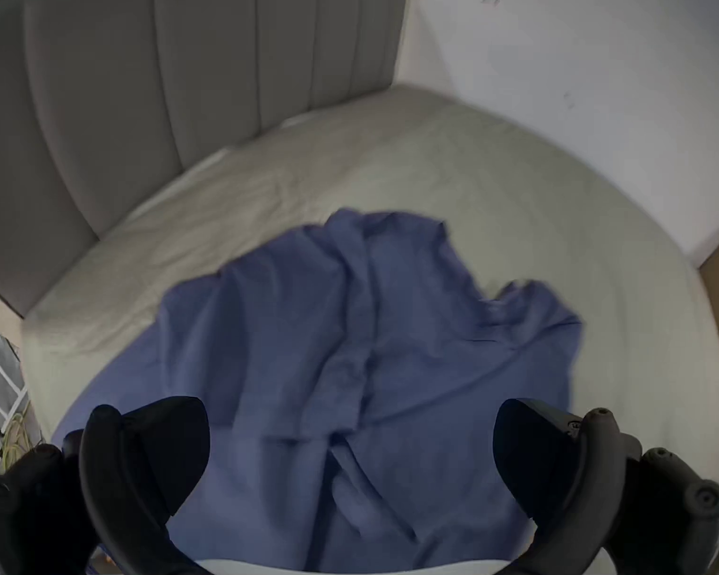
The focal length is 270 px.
What is the depth value of the spot at (x=470, y=113)? (in cm) Just the number.

58.9

Where along the depth axis is the spot at (x=370, y=66), counting from the camera? (in cm) Just the number.

53.5

For the spot at (x=461, y=224) and the spot at (x=365, y=402), which is farther from the camera?

spot at (x=461, y=224)

what's the real distance the spot at (x=260, y=394) to the spot at (x=370, y=66)
(in cm) Just the number.

74.6

